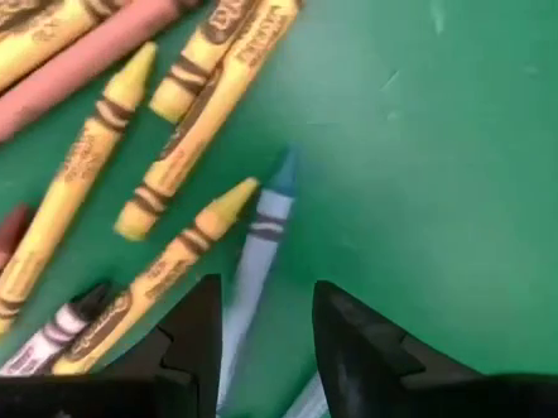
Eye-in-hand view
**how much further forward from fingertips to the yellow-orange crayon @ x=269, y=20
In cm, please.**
0.7 cm

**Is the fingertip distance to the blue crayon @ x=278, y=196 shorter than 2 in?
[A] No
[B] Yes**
[B]

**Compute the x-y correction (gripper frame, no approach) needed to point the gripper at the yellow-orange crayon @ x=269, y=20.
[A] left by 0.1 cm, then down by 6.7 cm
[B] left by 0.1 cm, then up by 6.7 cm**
[B]

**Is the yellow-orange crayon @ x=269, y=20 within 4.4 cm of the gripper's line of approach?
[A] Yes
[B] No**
[B]

